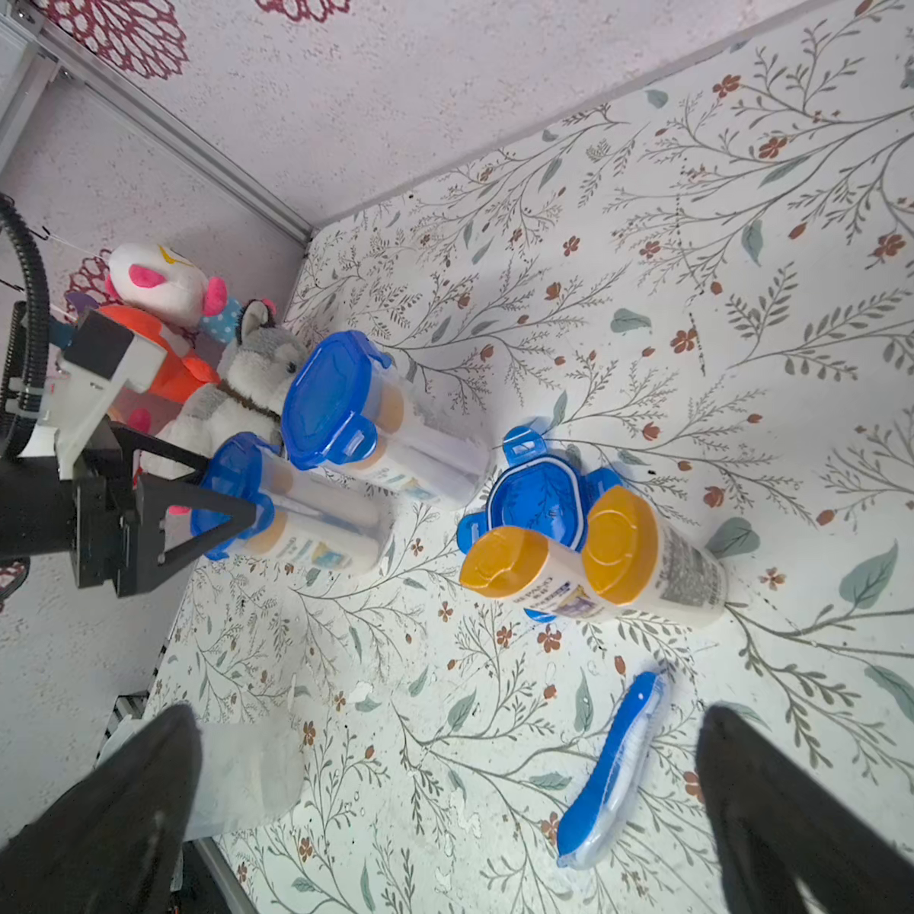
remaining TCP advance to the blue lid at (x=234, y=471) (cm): 26.4
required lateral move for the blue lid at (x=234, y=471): left
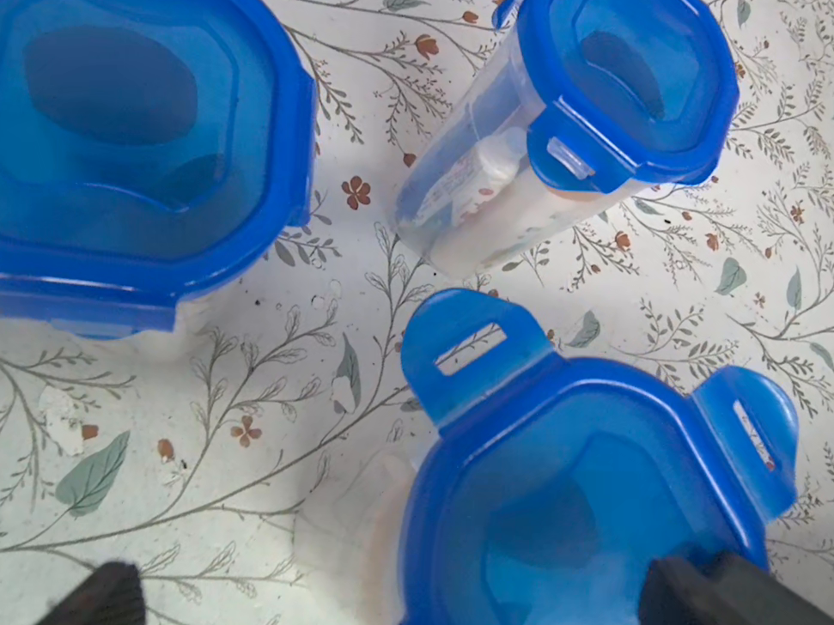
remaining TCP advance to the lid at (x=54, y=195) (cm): 5.1
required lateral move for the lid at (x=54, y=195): left
